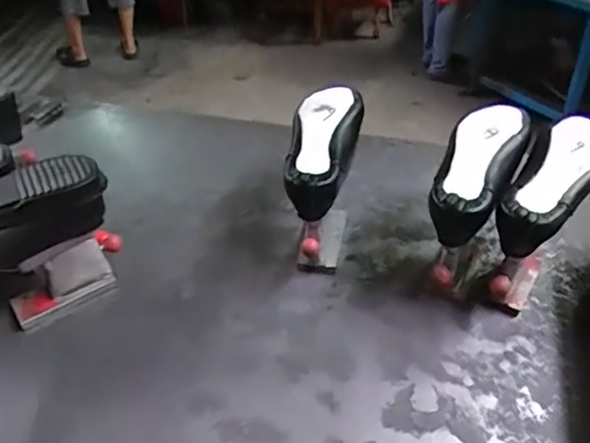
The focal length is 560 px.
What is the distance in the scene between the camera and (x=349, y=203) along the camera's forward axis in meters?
0.964

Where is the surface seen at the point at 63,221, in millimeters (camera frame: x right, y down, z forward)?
(-296, -1, 717)

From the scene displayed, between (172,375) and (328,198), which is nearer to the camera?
(172,375)

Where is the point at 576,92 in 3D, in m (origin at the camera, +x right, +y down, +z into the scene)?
(1.190, -0.546, 2.365)

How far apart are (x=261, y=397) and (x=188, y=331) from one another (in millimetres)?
135

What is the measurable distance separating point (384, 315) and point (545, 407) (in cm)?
22.9

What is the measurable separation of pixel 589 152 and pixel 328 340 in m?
0.428

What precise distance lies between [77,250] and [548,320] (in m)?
0.649

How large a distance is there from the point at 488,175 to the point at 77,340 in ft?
1.930

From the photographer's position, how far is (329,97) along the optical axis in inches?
34.88

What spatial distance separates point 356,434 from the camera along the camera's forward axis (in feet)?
2.075

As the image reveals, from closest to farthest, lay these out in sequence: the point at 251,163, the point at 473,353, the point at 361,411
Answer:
the point at 361,411, the point at 473,353, the point at 251,163

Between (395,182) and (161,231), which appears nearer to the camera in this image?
(161,231)

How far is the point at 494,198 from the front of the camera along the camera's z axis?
700 mm

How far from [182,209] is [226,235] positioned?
15.4cm

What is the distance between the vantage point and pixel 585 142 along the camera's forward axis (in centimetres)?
75.4

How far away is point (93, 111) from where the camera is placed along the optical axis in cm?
123.8

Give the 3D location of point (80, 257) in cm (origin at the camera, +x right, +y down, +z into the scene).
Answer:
(-29.6, 5.0, 77.2)

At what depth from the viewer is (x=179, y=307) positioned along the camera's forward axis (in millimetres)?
774

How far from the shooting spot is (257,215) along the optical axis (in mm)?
978

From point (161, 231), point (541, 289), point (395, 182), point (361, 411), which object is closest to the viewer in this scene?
point (361, 411)

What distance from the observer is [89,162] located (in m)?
0.745

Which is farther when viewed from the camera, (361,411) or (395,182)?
(395,182)
